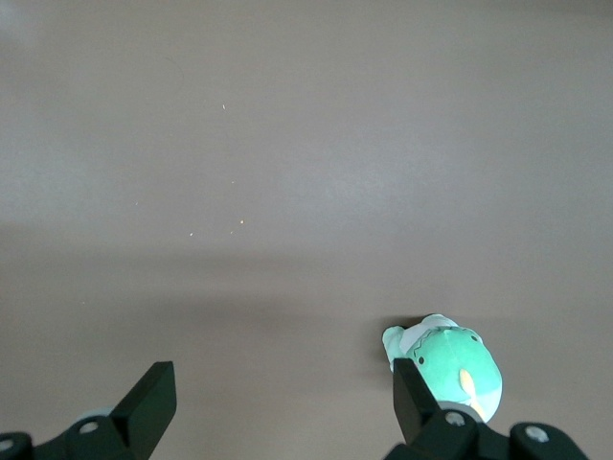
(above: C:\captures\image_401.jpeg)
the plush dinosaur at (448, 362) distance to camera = 40.6 cm
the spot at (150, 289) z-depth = 58.7 cm
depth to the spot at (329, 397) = 59.2 cm
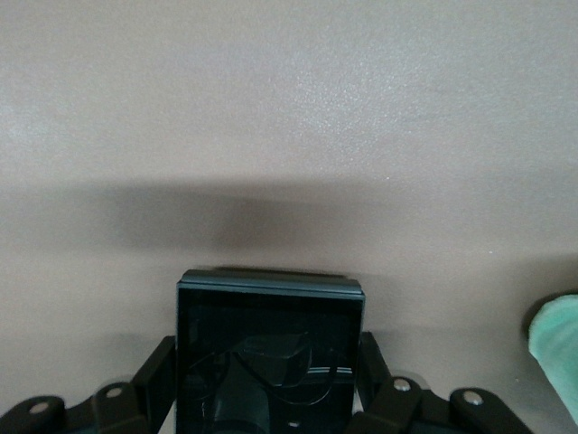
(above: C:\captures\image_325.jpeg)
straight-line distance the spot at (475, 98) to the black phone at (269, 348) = 12.9 cm
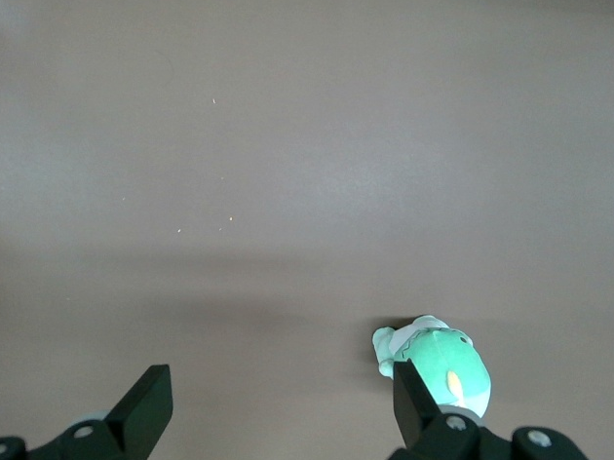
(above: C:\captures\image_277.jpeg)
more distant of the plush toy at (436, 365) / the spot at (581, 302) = The spot at (581, 302)
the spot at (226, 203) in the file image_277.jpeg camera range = 57.8 cm
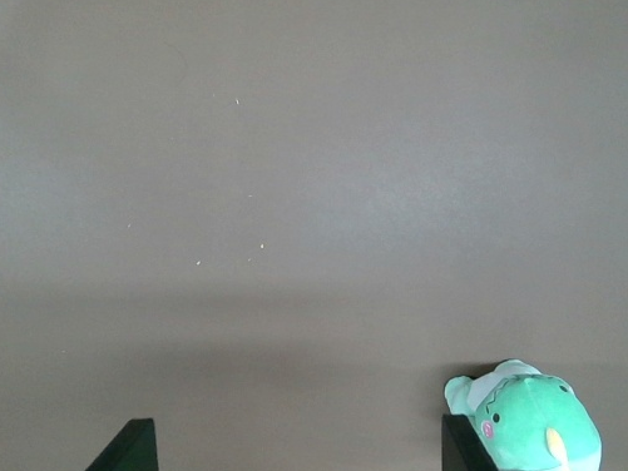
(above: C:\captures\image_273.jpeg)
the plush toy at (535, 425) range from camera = 40.2 cm
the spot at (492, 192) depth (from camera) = 58.0 cm
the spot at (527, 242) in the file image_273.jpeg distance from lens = 57.7 cm
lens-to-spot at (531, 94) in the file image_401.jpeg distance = 56.0 cm
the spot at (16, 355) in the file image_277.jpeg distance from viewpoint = 59.3 cm
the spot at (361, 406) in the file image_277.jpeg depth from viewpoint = 59.0 cm
